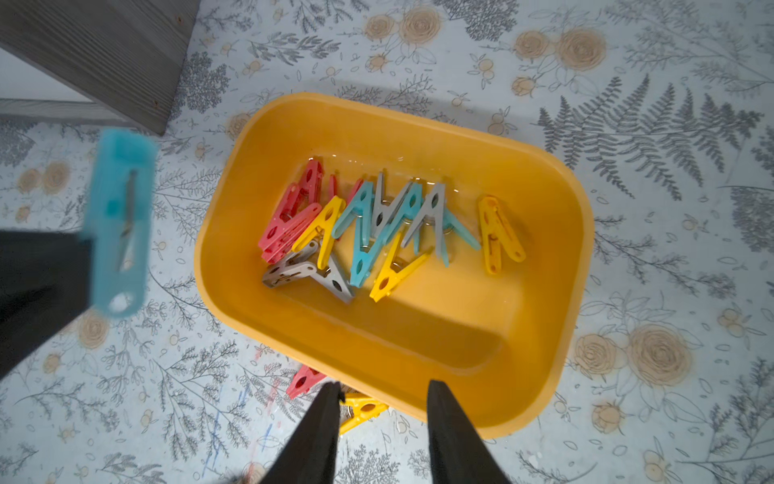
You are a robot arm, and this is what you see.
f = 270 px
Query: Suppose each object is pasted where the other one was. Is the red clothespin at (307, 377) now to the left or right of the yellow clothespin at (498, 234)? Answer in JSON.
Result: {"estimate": "right"}
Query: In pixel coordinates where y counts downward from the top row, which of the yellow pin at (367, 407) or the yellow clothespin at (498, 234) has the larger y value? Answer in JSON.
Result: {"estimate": "the yellow pin"}
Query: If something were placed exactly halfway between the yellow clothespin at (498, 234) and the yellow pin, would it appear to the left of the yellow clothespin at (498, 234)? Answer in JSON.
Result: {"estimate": "yes"}
